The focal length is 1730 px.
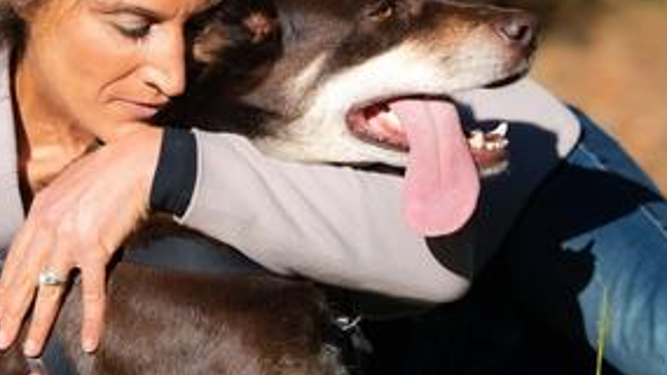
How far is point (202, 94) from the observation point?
3.51 m

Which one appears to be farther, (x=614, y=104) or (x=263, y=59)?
(x=614, y=104)

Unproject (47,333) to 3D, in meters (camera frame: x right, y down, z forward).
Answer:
(-0.53, 0.27, 3.19)

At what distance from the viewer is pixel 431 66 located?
138 inches

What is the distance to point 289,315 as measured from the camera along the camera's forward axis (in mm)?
3229

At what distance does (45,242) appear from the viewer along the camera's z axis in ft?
10.4

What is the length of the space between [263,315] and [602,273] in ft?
2.88

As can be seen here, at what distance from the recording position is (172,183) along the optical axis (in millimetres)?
3168

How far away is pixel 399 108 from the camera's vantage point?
3.55m

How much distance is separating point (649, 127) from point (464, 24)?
4.66m

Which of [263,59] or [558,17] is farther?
[558,17]

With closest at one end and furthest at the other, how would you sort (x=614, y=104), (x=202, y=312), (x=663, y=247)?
(x=202, y=312), (x=663, y=247), (x=614, y=104)

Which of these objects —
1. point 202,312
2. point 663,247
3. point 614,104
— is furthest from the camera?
point 614,104

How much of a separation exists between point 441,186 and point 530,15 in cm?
49

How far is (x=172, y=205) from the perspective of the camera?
3183 millimetres

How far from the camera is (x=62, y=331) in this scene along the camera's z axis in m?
3.21

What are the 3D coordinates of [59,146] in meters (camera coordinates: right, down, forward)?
(-0.56, -0.08, 3.51)

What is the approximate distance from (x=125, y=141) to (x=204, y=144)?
0.15 metres

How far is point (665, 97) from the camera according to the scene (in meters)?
8.52

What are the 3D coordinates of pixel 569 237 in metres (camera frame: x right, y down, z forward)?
(0.51, 0.11, 3.78)

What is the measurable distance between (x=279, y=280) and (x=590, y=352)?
3.00 feet

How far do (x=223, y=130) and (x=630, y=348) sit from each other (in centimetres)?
97
